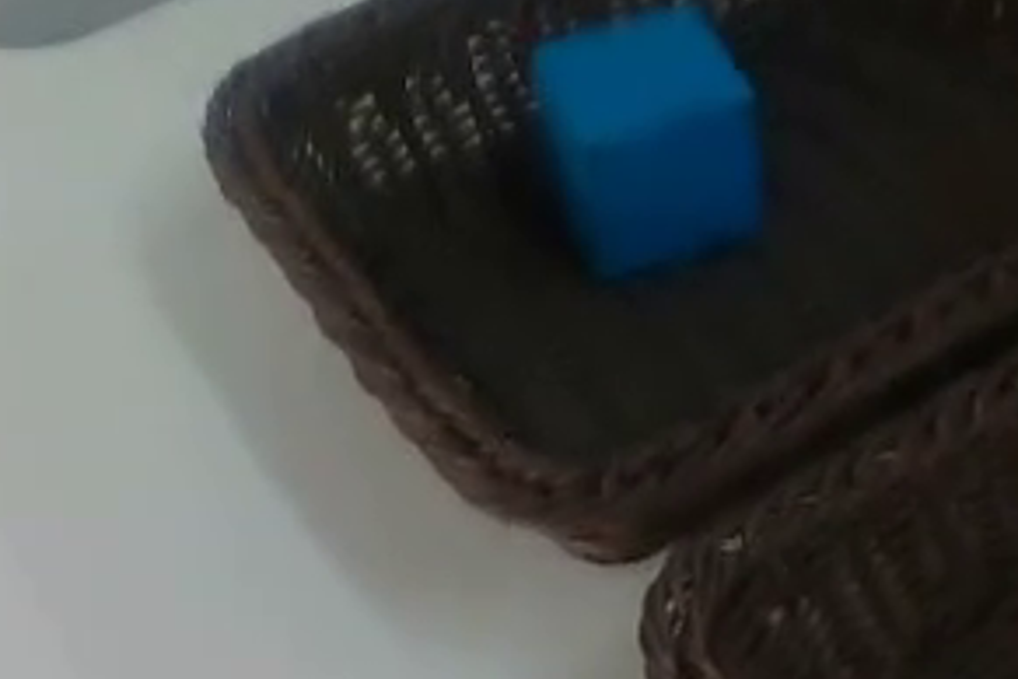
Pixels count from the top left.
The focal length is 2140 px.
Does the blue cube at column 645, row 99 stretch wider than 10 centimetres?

Nope

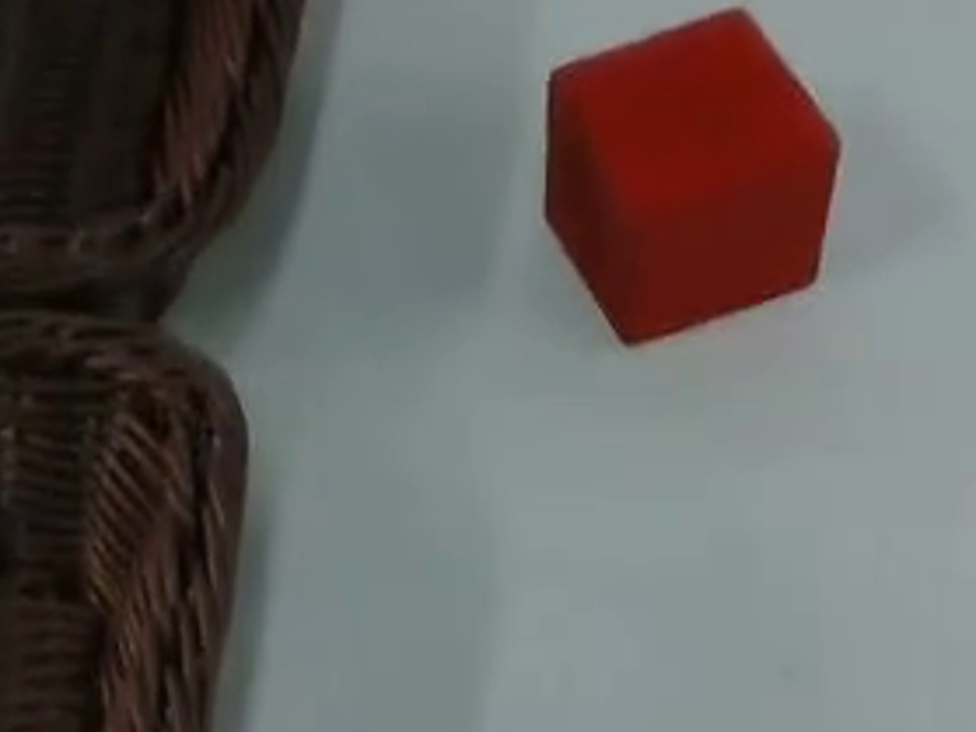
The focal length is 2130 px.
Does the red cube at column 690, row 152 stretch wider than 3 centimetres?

Yep

